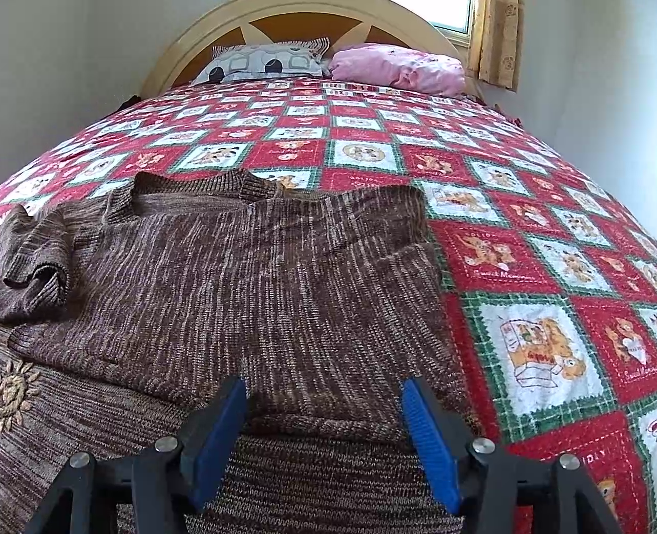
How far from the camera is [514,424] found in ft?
0.355

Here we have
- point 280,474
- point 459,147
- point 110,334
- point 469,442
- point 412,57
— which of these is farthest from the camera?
point 412,57

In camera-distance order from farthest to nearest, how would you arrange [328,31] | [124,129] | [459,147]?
[328,31], [124,129], [459,147]

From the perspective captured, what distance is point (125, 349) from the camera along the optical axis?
5.08 inches

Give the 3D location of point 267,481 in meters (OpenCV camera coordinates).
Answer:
(-0.021, 0.073, 0.088)

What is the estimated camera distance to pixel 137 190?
10.56 inches

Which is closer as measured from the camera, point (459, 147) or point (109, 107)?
point (459, 147)

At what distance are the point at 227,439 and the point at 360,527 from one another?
53 millimetres

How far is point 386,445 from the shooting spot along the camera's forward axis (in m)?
0.097

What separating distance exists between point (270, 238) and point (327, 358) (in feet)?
0.325

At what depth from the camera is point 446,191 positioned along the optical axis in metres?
0.311

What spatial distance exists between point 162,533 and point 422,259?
163mm

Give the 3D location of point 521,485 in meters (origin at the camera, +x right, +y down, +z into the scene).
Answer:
(0.048, 0.052, 0.052)

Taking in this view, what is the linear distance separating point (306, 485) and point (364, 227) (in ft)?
0.487

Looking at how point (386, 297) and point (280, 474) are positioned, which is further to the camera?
point (386, 297)

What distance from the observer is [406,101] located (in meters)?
0.803

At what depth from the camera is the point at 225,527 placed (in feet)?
0.241

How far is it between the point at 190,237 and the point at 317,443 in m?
0.162

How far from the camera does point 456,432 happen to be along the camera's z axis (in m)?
0.072

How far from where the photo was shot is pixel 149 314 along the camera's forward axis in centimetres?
14.9

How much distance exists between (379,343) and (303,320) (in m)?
0.037

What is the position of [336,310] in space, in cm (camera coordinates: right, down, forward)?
(0.4, 2.0, 14.7)
